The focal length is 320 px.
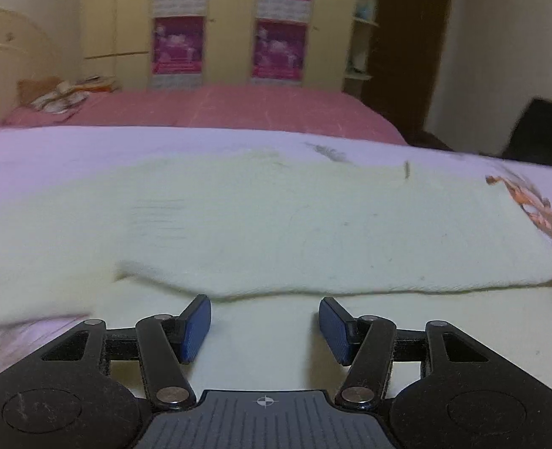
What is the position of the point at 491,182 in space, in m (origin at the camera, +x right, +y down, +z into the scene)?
(0.270, -0.053, 0.328)

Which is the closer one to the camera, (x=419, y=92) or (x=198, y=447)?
(x=198, y=447)

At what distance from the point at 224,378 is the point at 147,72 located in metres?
2.496

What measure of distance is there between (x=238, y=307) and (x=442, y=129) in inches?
145.36

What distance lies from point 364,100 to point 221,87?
6.330 ft

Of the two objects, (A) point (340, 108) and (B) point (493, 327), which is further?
(A) point (340, 108)

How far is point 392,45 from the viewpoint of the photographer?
2694 mm

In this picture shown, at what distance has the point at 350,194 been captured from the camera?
25.2cm

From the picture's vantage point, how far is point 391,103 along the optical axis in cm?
307.5

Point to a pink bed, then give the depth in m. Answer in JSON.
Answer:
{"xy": [244, 108], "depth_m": 1.304}

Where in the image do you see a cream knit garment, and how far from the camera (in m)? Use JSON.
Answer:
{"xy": [266, 223], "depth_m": 0.215}

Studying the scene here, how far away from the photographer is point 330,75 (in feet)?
7.682

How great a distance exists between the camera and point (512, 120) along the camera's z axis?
81.83 inches

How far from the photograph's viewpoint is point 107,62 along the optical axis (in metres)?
1.962

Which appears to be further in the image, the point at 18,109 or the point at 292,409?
the point at 18,109

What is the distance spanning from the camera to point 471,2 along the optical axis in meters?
2.155

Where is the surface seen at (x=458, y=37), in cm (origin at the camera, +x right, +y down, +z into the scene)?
(195.4, -198.6, 251.8)

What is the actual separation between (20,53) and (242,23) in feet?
5.031

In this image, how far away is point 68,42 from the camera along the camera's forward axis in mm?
1600

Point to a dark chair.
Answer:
(540,138)
